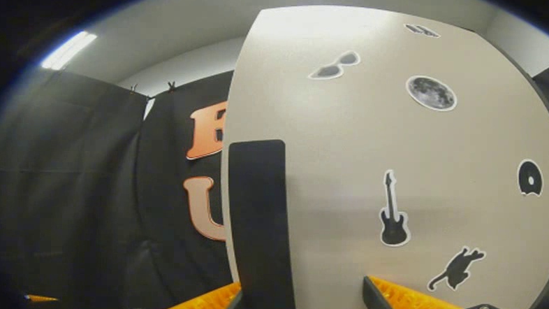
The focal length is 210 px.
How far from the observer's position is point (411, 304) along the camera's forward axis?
0.07 m

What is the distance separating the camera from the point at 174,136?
0.90 meters

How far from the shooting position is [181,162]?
885mm

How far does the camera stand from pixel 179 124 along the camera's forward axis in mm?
904

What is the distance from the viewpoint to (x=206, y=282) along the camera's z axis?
57.4cm

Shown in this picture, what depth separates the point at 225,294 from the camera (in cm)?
10.5

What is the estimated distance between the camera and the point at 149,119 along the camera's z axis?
0.90 meters

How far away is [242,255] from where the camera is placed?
0.11 m
